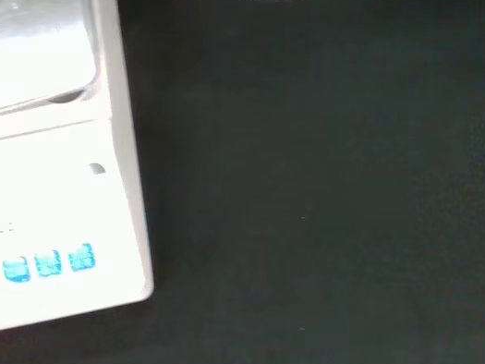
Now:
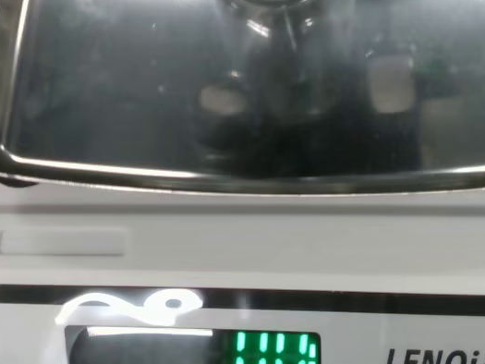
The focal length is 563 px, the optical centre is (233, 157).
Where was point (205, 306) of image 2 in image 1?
out of view
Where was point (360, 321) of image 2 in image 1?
out of view
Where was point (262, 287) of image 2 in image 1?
out of view
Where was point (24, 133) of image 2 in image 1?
out of view
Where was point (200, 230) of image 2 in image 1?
out of view
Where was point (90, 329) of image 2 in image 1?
out of view
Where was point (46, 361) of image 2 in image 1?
out of view
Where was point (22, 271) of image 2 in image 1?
out of view
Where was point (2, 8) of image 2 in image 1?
out of view
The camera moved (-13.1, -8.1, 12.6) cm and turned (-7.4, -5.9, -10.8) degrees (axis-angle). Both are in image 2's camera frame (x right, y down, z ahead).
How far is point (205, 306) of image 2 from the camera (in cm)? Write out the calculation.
Same point in image 1: out of view, so can't triangulate
Estimated depth ≈ 16.7 cm
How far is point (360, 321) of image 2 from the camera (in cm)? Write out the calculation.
Same point in image 1: out of view, so can't triangulate
Estimated depth ≈ 16.2 cm
